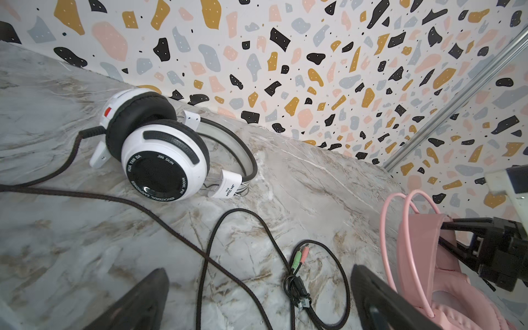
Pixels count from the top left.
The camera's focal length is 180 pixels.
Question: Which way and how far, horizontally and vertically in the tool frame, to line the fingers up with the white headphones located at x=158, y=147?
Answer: 4.2 inches to the left, 0.9 inches up

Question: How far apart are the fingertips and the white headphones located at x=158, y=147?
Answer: 6.6 inches

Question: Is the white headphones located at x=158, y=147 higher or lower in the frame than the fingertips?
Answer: higher

